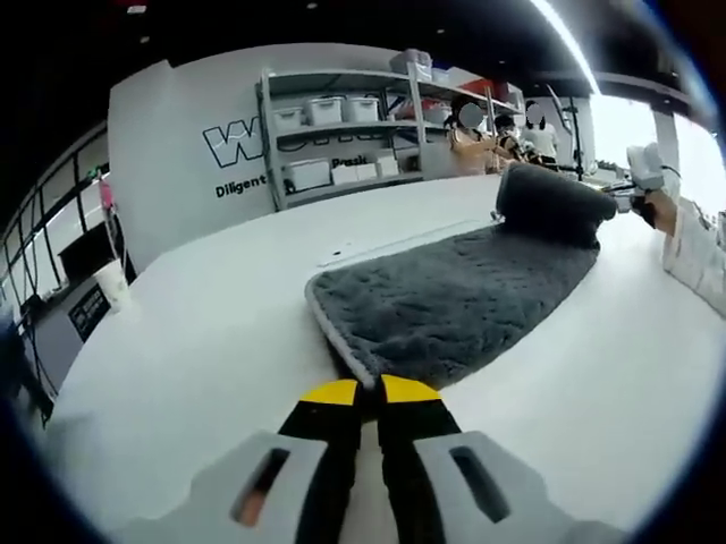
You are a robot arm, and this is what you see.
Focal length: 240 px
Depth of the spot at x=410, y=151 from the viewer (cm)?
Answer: 281.2 cm.
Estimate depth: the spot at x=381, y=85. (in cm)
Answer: 218.0 cm.
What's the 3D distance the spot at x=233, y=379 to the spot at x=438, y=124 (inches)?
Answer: 125.8 in.
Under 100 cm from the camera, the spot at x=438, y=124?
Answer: No.
